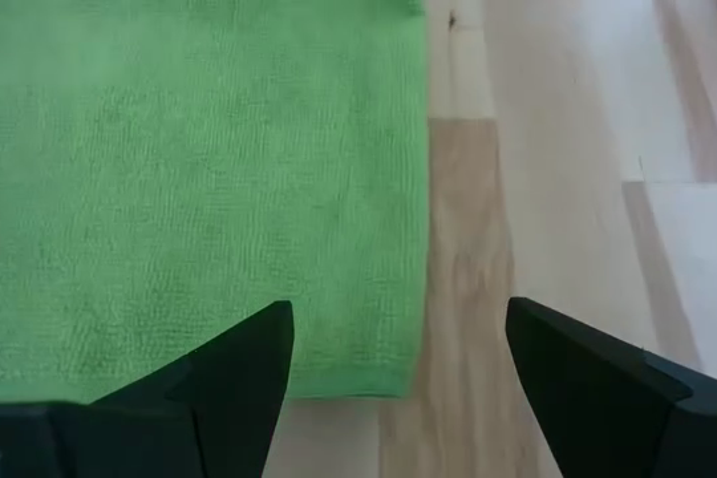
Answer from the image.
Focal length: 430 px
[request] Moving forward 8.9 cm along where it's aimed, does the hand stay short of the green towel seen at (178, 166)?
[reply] No
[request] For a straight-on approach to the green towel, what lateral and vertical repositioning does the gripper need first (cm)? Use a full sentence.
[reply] The horizontal and vertical correction to target the green towel is 7.3 cm to the left and 3.0 cm up.
